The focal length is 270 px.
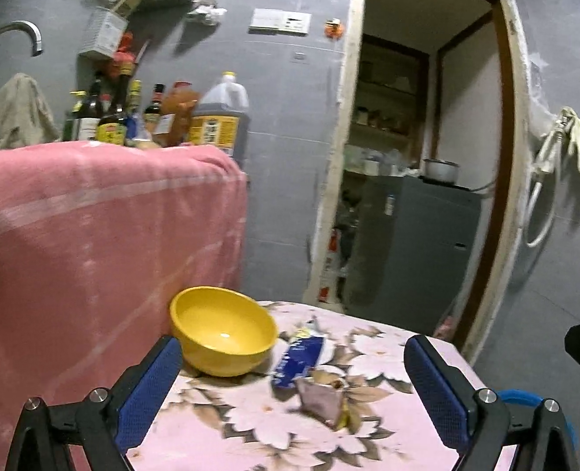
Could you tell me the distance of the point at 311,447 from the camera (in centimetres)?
20.3

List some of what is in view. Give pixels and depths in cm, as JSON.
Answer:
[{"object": "blue wrapper", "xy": [299, 355], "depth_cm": 33.4}, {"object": "pink cloth-covered counter", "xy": [67, 228], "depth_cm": 10.9}, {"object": "crumpled silvery packet", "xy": [323, 400], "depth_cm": 24.9}, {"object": "yellow bowl", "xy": [223, 329], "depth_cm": 37.0}]

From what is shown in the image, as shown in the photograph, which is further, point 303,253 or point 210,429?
point 303,253

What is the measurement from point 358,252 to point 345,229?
0.819 ft

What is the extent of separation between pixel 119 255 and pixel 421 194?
118.8 centimetres

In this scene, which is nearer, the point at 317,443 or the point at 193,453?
the point at 193,453

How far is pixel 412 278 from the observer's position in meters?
1.178

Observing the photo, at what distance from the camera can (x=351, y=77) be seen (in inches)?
27.31

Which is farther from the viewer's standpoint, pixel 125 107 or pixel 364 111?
pixel 364 111

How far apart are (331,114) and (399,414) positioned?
2.348 feet

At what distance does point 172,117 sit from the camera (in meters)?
0.564

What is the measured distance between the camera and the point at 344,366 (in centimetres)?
33.8

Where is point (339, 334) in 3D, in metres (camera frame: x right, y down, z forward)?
(0.077, 0.151, 0.393)

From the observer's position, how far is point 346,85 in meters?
0.695

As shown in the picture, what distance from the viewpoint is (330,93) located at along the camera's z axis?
0.694 metres

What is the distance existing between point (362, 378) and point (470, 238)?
3.881ft

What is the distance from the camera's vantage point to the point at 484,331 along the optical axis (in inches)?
32.61

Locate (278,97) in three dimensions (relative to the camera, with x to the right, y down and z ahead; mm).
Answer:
(-32, -389, 693)
